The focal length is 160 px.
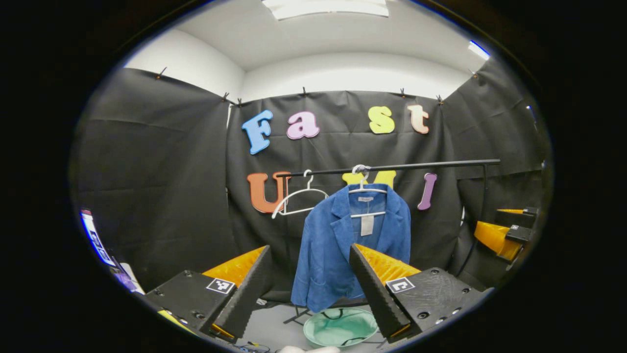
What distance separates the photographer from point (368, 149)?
0.928 m

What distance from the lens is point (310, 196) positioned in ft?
3.167

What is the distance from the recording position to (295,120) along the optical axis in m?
0.989

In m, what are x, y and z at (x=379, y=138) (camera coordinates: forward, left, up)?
(0.915, -0.426, 0.308)

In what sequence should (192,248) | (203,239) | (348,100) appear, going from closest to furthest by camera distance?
(192,248) < (203,239) < (348,100)

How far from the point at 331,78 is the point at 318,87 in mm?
502

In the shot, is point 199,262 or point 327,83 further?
point 327,83

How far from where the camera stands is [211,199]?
850mm

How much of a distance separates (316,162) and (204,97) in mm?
992

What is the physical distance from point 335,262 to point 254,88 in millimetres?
1986

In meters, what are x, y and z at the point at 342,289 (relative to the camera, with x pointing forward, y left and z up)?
(0.487, -0.119, -0.509)

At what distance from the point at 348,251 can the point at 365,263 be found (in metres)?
0.386

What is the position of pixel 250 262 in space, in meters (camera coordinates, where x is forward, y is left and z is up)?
(0.110, 0.054, -0.080)

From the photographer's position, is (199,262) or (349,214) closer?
(349,214)

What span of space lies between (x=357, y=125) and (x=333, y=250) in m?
0.860

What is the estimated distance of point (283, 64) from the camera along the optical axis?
4.652 feet

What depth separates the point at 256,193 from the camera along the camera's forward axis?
980 mm

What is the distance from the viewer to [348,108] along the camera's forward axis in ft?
3.152

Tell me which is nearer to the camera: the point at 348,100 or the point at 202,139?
the point at 202,139

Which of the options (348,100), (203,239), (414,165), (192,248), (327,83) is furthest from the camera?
(327,83)

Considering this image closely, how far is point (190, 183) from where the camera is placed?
2.358 feet

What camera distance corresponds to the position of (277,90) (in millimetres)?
1401

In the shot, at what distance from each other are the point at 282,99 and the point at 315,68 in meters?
0.856
